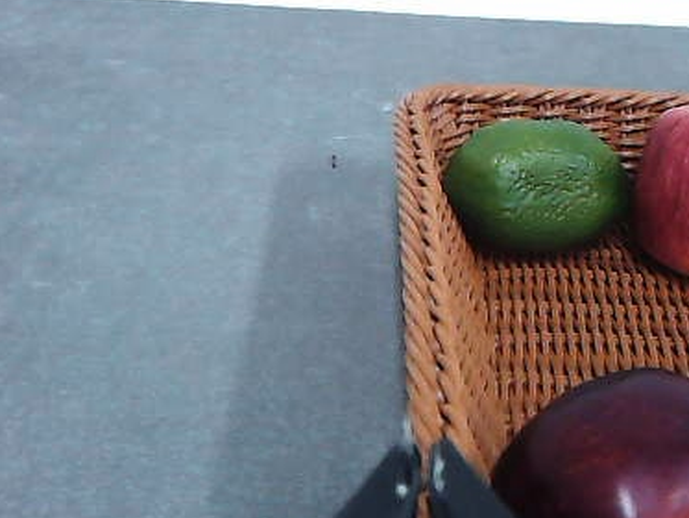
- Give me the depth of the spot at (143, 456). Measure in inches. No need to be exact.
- about 11 inches
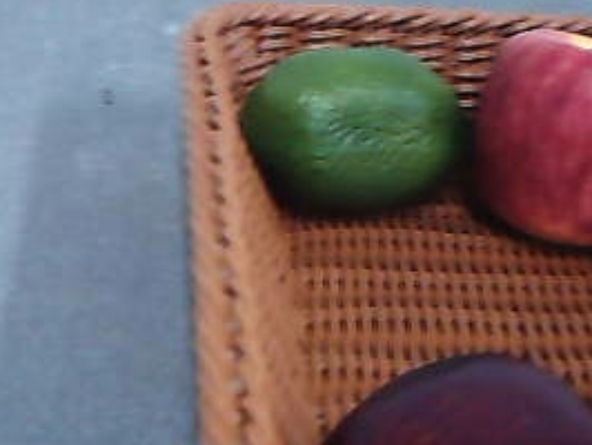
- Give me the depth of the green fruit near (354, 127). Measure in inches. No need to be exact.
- about 13 inches
